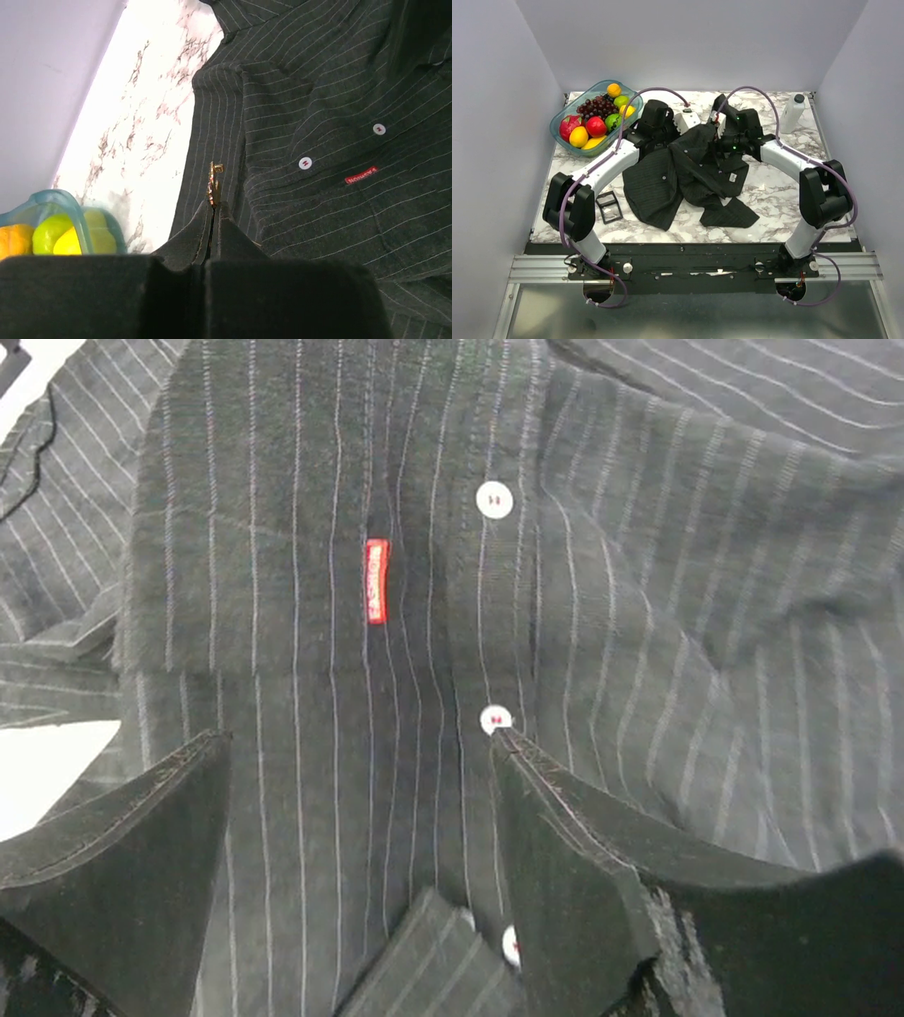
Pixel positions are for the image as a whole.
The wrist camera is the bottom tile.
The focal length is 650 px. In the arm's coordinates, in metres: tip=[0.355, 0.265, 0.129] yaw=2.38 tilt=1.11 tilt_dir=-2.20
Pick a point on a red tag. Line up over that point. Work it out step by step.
Red tag: at (375, 579)
Where the gripper would land: (442, 769)
Error right in the image: about -0.007 m
Error up in the image: about 0.054 m
Image right, in the arm's axes = (cos(yaw), sin(yaw)) = (cos(2.38), sin(2.38)) = (-0.724, 0.690)
Image up, in the arm's axes = (-sin(yaw), cos(yaw)) = (-0.690, -0.724)
Move = error right * image right + error up * image up = -0.007 * (-0.724, 0.690) + 0.054 * (-0.690, -0.724) = (-0.032, -0.044) m
Target = tip + move = (0.355, 0.265) + (-0.032, -0.044) = (0.323, 0.221) m
Distance to move = sqrt((-0.032)^2 + (-0.044)^2) = 0.054 m
Already lined up (within 0.02 m)? 0.054 >= 0.02, so no
